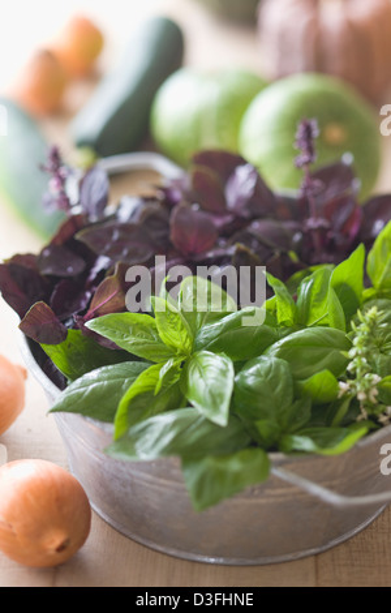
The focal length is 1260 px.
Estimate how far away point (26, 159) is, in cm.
116.8
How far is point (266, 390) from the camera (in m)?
0.720
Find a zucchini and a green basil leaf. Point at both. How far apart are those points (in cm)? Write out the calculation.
Zucchini: pixel (129, 90), depth ~ 128.8 cm
Green basil leaf: pixel (179, 437), depth ~ 70.7 cm
Offset in the image plane ~ 30.0 cm
Depth offset = 128.8 - 70.7 = 58.1 cm
Straight-line distance = sqrt(offset in the image plane**2 + depth offset**2) = sqrt(30.0**2 + 58.1**2) = 65.4 cm
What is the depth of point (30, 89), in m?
1.314
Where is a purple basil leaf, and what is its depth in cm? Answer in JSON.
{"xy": [119, 241], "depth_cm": 86.0}
